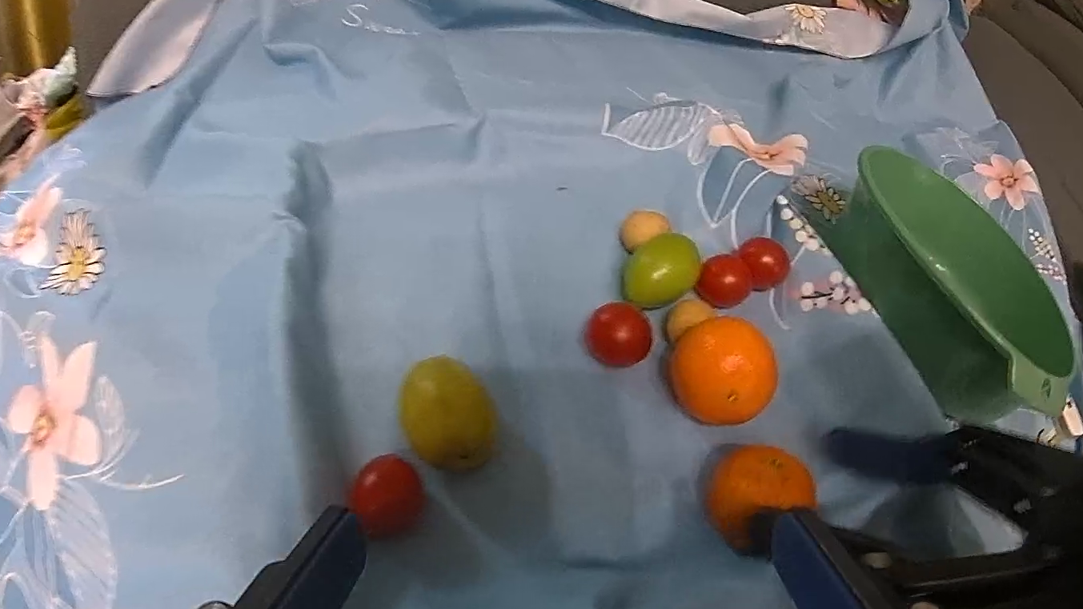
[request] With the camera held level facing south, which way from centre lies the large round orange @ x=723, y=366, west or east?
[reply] West.
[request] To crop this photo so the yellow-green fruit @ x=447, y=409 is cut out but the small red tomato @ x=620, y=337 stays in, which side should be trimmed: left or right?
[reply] Left.
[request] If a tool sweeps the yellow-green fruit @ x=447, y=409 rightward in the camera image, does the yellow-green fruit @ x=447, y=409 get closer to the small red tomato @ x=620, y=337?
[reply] Yes.
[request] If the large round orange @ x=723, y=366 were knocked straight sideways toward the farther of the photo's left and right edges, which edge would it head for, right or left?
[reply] Left.
